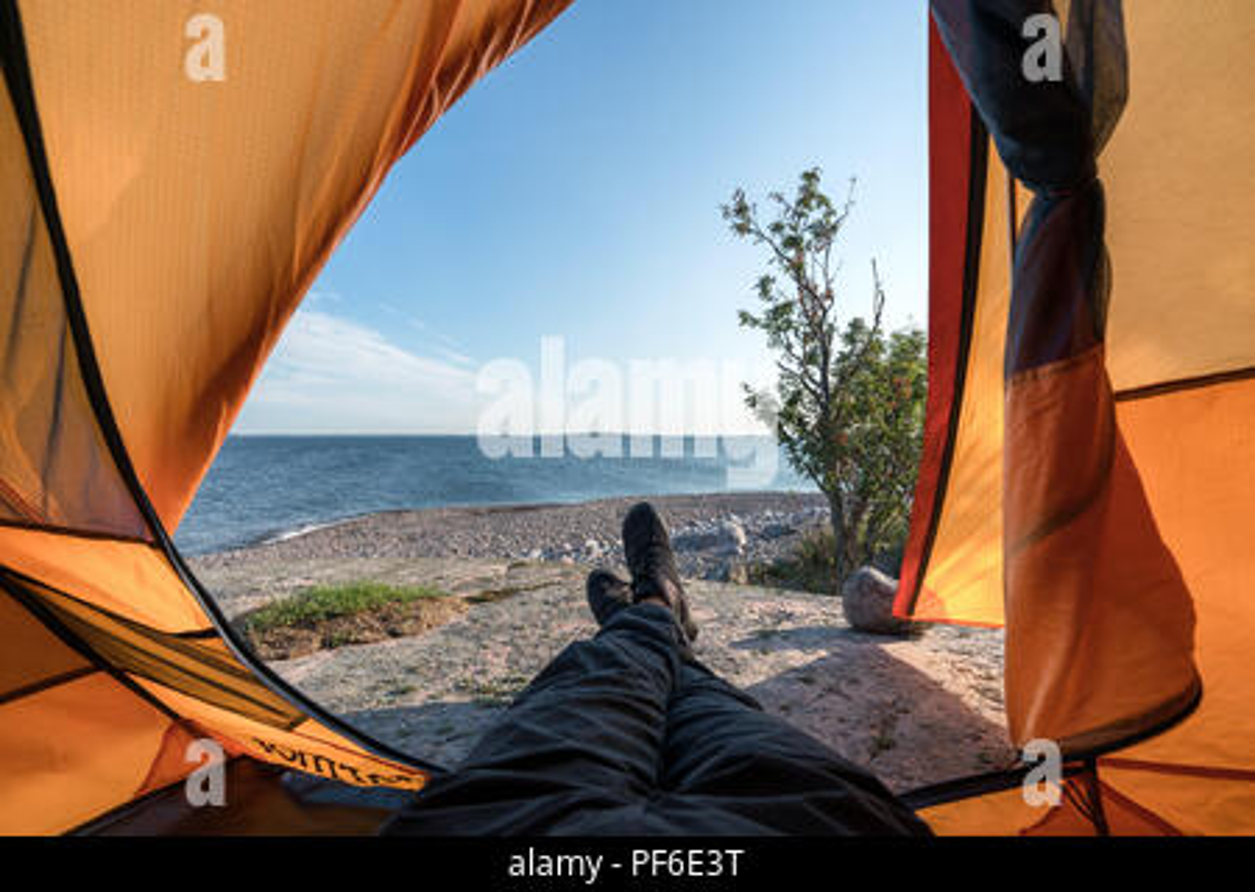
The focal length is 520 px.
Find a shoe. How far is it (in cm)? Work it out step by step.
Position in the image: (653, 564)
Edges: (631, 511), (690, 639)
Apparent span = sqrt((690 - 631)^2 + (639 - 511)^2) = 141 px
Actual span ≈ 26.0 cm
Depth = focal length * actual span / apparent span = 520 * 26.0 / 141 = 95.9 cm
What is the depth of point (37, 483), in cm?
37.3
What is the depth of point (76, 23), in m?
0.348
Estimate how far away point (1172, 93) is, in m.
0.516
